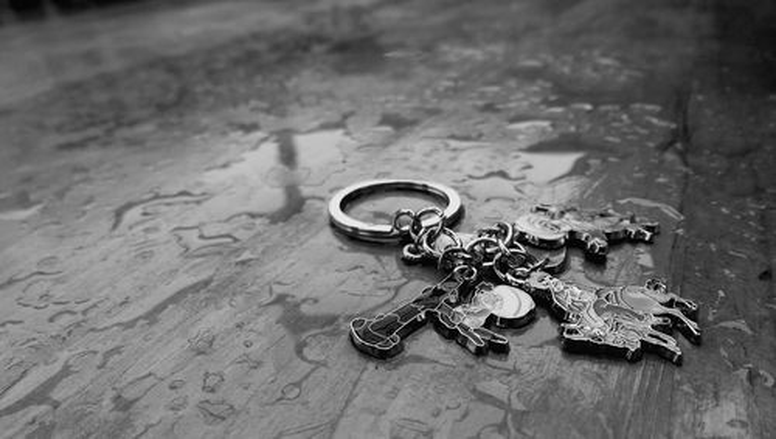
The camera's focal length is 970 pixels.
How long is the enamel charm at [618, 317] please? ~37 mm
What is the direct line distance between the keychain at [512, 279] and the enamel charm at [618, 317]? ~25 mm
